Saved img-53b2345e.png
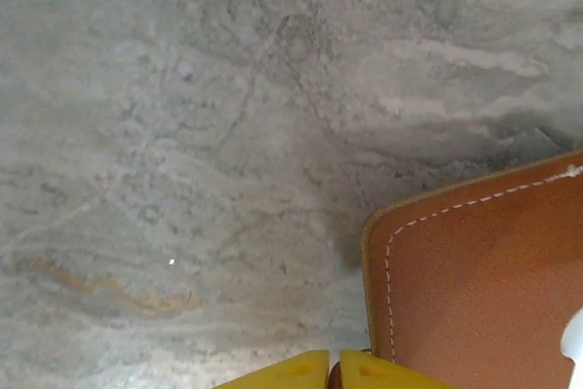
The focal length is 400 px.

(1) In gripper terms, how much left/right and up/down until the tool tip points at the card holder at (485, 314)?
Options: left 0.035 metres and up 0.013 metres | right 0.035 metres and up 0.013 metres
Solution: right 0.035 metres and up 0.013 metres
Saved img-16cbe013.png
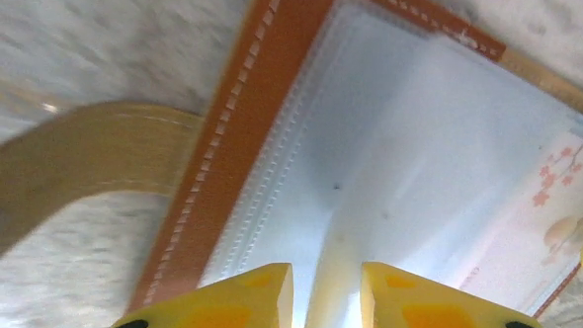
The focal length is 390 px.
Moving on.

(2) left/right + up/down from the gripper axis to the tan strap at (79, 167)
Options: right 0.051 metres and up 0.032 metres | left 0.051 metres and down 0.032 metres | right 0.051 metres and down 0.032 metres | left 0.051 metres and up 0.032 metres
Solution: left 0.051 metres and up 0.032 metres
